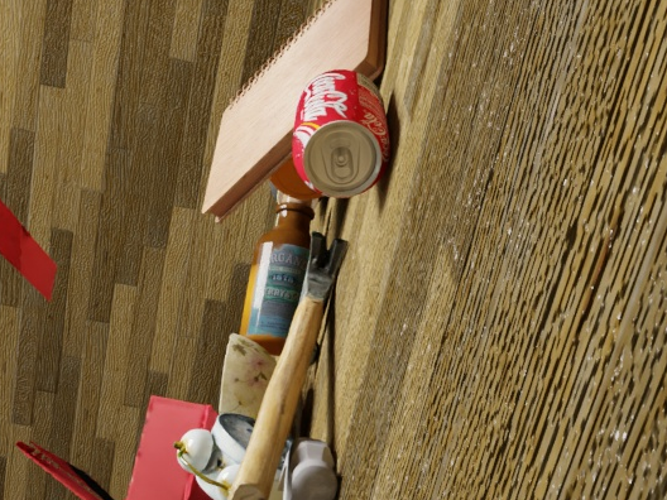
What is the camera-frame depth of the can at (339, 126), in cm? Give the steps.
Edges: (339, 69), (339, 198)
Physical size across the line of sight ≈ 8.7 cm
Apparent size = 198 - 69 = 129 px
Focal length ≈ 1160 px
Depth = focal length × physical size / apparent size = 1160 × 8.7 / 129 = 78.2 cm
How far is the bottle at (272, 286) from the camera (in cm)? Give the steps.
Edges: (296, 199), (263, 347)
Physical size across the line of sight ≈ 14.8 cm
Apparent size = √((296 - 263)² + (347 - 199)²) = 152 px
Depth = focal length × physical size / apparent size = 1160 × 14.8 / 152 = 112.9 cm
